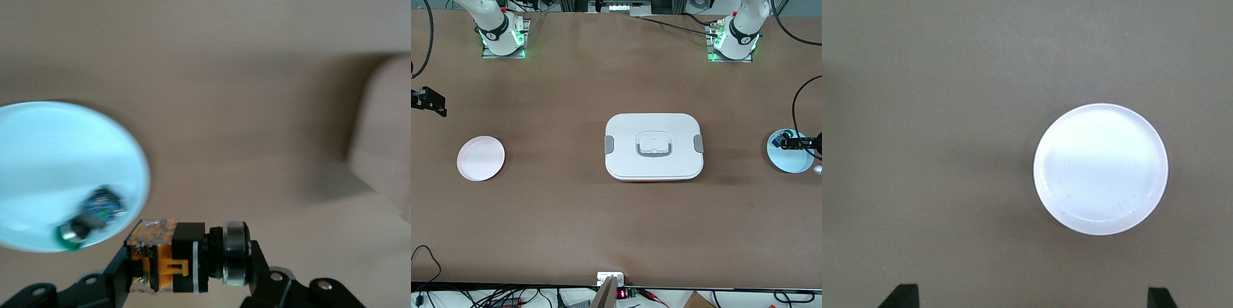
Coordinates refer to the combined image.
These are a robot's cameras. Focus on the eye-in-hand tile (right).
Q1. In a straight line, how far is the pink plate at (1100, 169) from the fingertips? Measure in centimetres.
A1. 38.8 centimetres

